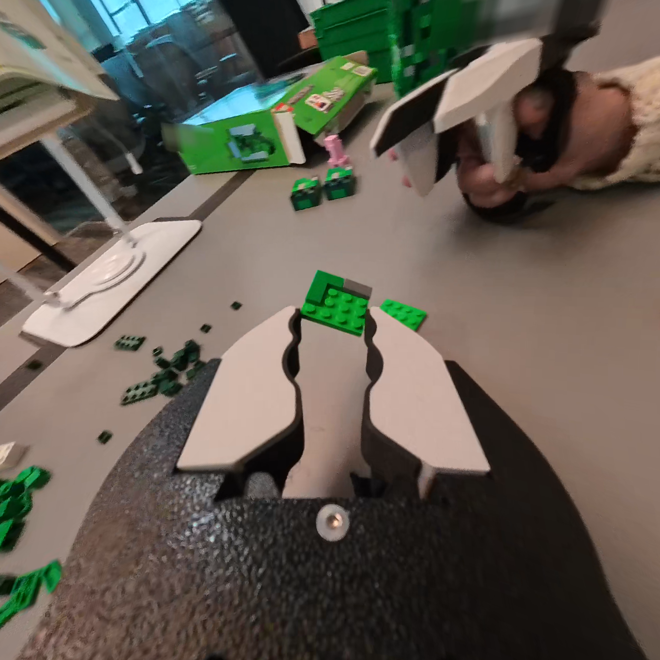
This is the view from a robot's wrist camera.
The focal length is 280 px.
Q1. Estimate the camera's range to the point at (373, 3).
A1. 0.476 m.

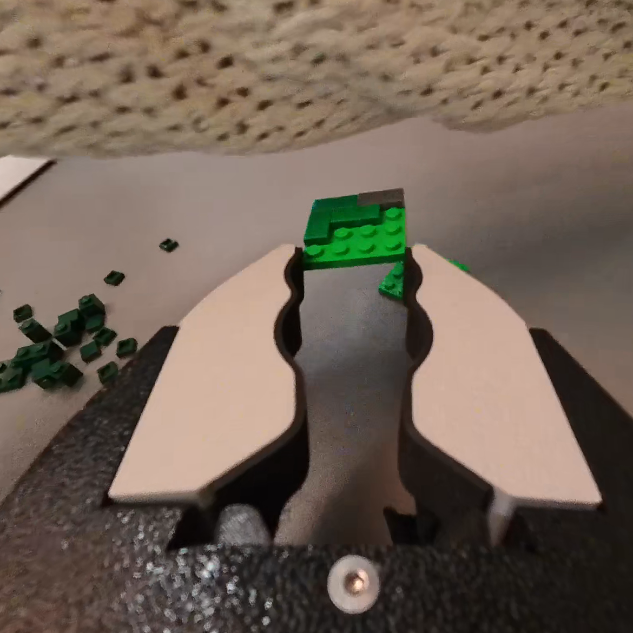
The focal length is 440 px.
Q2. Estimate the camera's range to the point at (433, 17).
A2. 0.100 m.

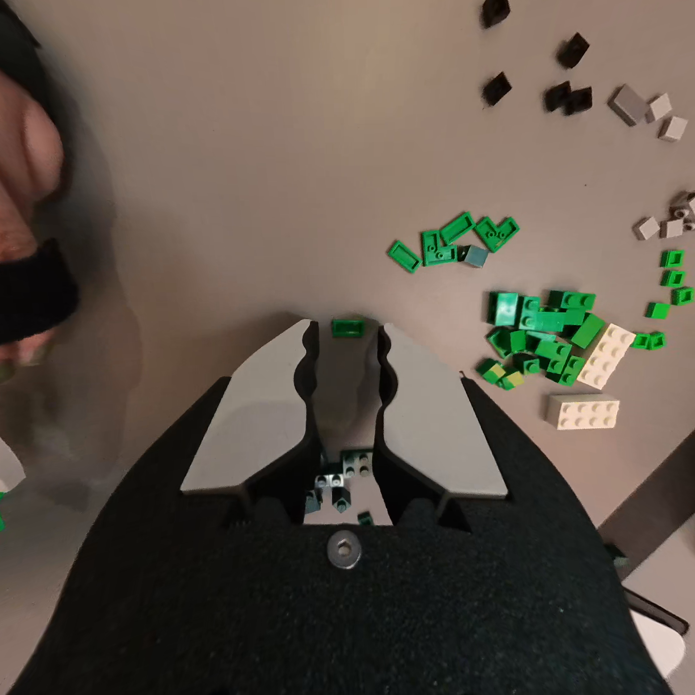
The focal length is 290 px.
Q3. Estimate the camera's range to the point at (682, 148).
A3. 0.136 m.

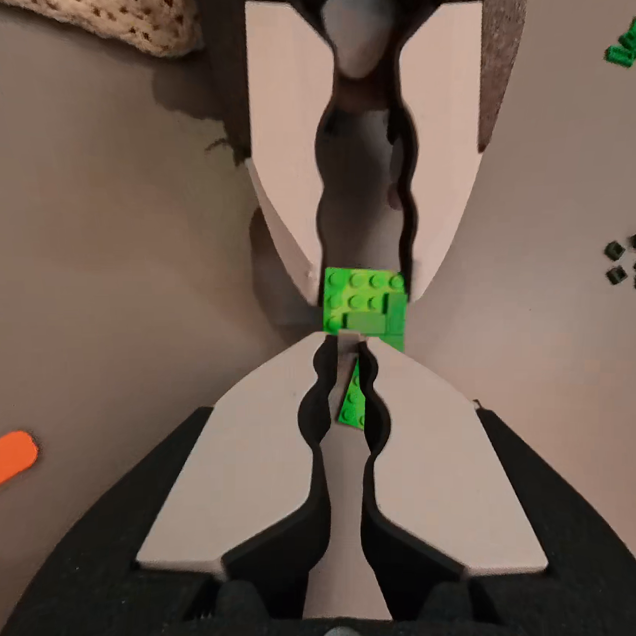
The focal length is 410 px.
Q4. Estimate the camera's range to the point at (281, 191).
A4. 0.147 m.

